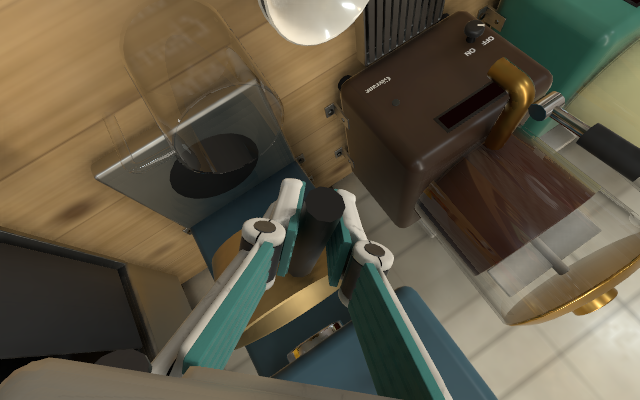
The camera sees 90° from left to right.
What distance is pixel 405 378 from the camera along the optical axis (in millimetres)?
86

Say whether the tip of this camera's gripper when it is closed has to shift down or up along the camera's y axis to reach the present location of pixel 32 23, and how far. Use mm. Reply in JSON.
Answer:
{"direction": "up", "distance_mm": 145}

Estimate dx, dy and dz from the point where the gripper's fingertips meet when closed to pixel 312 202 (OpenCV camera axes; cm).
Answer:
(0.0, -0.8, -3.6)

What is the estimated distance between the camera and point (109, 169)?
0.36 metres

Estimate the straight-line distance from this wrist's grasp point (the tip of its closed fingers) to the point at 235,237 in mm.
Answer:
76

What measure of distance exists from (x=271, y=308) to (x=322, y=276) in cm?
3.6

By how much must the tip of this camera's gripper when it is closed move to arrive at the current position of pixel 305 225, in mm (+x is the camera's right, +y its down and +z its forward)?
(-3, 2, -29)

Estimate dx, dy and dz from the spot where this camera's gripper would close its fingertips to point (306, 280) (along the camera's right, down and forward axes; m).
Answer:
(-0.005, 0.040, 0.022)

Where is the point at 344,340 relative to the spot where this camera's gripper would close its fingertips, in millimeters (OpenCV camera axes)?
(23, 107, 91)

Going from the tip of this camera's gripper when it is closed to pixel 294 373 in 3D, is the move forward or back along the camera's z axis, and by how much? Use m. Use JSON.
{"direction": "forward", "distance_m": 0.089}

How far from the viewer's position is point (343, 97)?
47.4 centimetres

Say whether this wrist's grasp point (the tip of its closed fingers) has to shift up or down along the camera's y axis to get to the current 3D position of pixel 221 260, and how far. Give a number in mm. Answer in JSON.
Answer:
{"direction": "down", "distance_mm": 33}

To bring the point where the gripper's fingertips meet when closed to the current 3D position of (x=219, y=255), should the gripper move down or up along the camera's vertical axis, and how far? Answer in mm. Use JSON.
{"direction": "down", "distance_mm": 30}

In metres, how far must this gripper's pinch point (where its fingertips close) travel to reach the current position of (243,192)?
0.39

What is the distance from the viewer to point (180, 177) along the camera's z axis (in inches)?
16.87

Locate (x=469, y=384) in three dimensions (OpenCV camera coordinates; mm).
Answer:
(112, 138, 239)

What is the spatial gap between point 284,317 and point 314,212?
7.24 inches

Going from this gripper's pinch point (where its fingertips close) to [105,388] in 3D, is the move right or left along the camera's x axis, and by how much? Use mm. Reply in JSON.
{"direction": "left", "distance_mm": 26}

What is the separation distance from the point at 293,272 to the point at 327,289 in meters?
0.11

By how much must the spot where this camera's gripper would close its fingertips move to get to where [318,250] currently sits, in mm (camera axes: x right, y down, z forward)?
(2, 17, -11)
